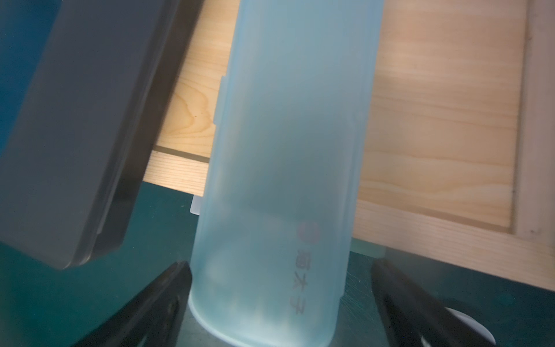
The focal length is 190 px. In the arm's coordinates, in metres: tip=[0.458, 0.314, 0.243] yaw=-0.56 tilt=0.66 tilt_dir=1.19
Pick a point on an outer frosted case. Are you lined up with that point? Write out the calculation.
Outer frosted case: at (272, 241)
Going straight down, the gripper lands at: (278, 276)
Error right in the picture ≈ -0.002 m
Error up in the picture ≈ 0.016 m
Picture right, in the arm's axes = (cos(yaw), sin(yaw)) = (cos(-0.56), sin(-0.56)) = (0.847, -0.531)
Picture up, in the arm's axes = (-sin(yaw), cos(yaw)) = (0.531, 0.847)
Move = error right × picture right + error up × picture up = -0.002 × (0.847, -0.531) + 0.016 × (0.531, 0.847) = (0.007, 0.015) m
Target = tip + move = (0.458, 0.314) + (0.007, 0.015) = (0.465, 0.329) m
Distance to move = √(0.007² + 0.015²) = 0.017 m
Lined up (within 0.02 m)? 0.017 < 0.02, so yes
